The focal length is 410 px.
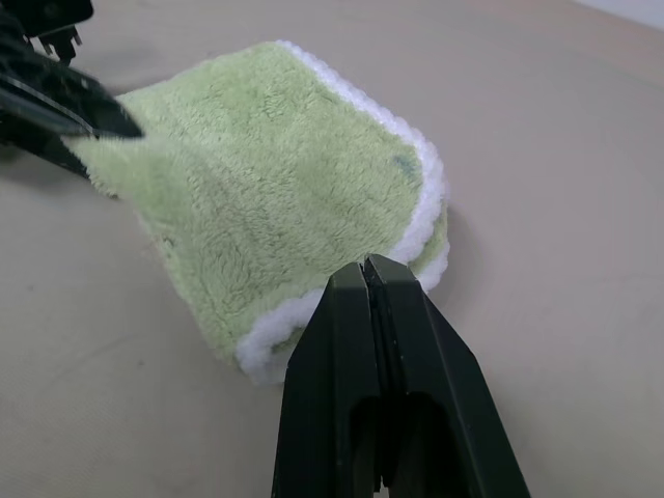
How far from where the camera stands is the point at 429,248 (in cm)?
14.1

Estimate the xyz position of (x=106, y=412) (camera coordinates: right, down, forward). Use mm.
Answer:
(-69, 51, 127)

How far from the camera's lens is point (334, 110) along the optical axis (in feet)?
0.598

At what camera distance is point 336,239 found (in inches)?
5.23

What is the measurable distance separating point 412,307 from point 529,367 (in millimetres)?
97

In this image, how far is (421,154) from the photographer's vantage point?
163 mm

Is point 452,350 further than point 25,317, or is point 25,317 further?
point 25,317

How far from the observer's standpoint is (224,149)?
0.538 feet

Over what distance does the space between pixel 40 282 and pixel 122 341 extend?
49 millimetres

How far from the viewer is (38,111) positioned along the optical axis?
153 millimetres

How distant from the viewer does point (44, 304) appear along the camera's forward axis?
0.151m

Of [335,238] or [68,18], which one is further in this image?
[68,18]

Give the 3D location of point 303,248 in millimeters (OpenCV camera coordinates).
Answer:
(-7, 0, 128)

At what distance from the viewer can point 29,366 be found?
5.38 inches

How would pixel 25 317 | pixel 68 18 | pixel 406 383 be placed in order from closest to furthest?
pixel 406 383
pixel 25 317
pixel 68 18

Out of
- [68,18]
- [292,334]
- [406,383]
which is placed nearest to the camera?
[406,383]

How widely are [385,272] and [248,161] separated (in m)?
0.099

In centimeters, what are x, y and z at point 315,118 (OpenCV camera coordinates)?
(-0.5, -5.7, 17.9)

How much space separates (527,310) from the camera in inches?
6.16

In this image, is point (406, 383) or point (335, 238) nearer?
point (406, 383)

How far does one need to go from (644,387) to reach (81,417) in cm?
18.8

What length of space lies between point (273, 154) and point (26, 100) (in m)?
0.095

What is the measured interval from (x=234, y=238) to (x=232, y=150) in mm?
51
